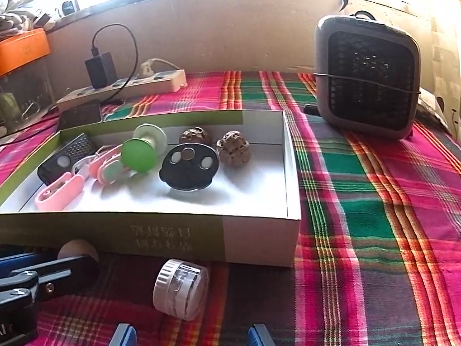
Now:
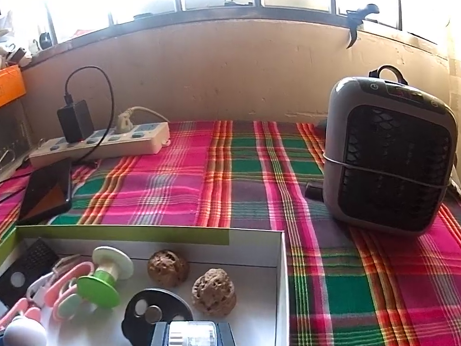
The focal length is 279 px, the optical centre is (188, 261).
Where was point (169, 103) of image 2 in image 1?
[184, 59]
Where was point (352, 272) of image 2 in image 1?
[344, 152]
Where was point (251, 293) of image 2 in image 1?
[262, 155]
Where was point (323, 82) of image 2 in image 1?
hidden
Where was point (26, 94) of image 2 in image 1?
[50, 54]
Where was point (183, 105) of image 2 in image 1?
[196, 59]
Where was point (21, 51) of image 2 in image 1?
[47, 16]
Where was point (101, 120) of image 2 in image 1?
[124, 70]
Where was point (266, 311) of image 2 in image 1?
[276, 164]
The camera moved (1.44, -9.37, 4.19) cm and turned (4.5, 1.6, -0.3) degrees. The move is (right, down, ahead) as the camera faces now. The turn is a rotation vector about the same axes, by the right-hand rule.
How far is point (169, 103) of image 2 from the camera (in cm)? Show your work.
Same point in image 1: (184, 59)
Lens distortion: too large to triangulate
Depth ≈ 47.8 cm
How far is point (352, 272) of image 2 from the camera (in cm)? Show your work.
Same point in image 1: (344, 152)
Lens distortion: too large to triangulate
Depth ≈ 19.1 cm
